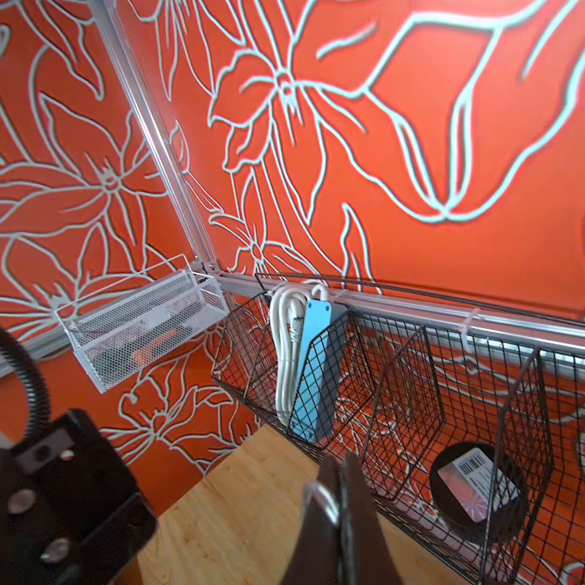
The width across the blue power strip works out to 50 mm.
The sticker at (x=466, y=474) is at a depth of 306 mm.
The distance from the camera to the blue power strip is 392 mm.
